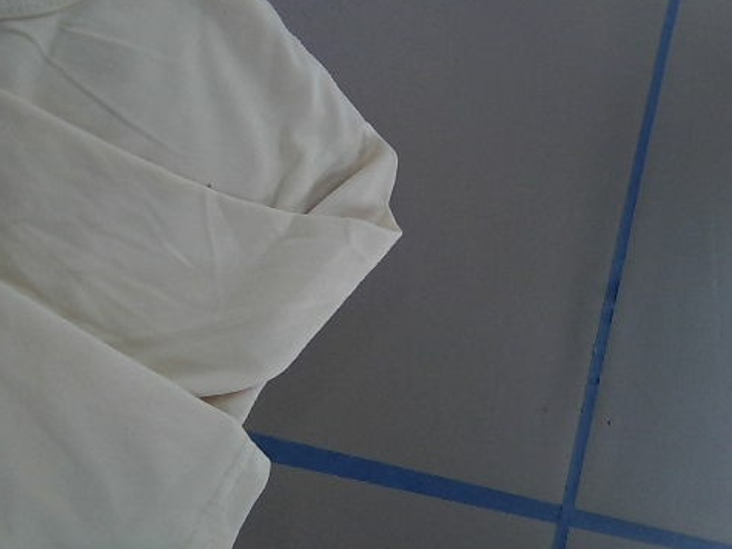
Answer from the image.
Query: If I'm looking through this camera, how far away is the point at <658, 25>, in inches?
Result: The depth is 17.9 in.
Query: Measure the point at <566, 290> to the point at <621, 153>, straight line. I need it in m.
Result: I'd say 0.097 m.
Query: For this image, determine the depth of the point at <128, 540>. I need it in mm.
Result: Roughly 245 mm from the viewpoint.
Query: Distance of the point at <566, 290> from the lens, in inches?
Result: Its depth is about 15.8 in.
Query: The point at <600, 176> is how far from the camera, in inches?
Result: That's 16.5 in.
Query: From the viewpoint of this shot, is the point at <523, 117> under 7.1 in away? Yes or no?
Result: no
